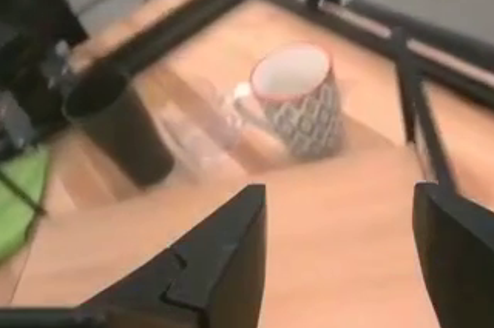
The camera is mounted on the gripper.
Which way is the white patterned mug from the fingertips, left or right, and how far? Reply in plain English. The left/right displacement of the white patterned mug relative to the tool tip is 1.1 cm left.
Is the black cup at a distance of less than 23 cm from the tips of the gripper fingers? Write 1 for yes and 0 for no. 0
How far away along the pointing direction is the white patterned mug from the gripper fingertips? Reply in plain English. The fingertips would draw even with the white patterned mug after a forward move of 37.8 cm.
